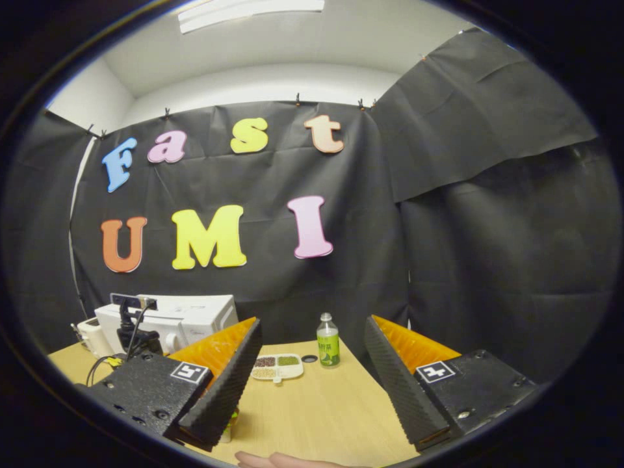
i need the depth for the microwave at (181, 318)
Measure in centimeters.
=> 39.8
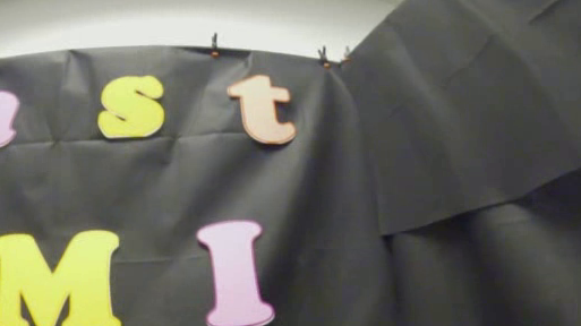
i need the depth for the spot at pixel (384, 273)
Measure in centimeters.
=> 87.1
